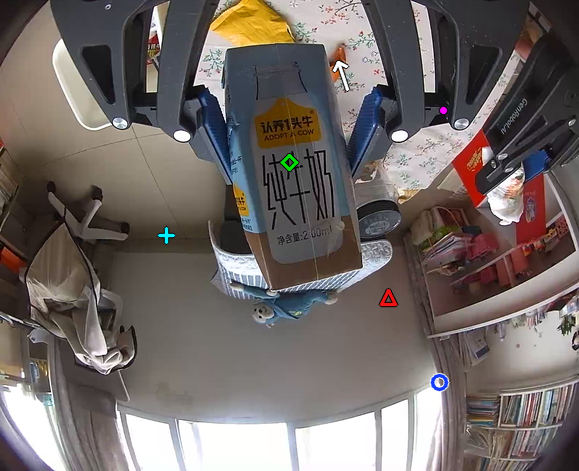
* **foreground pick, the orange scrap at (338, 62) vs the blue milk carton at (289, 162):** The blue milk carton
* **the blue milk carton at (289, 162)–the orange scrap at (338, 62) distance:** 26.6 cm
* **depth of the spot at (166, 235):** 115.4 cm
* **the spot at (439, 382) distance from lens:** 85.0 cm
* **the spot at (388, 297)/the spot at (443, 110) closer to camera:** The spot at (443, 110)
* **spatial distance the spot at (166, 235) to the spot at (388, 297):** 136.1 cm
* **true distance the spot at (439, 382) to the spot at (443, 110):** 145.3 cm
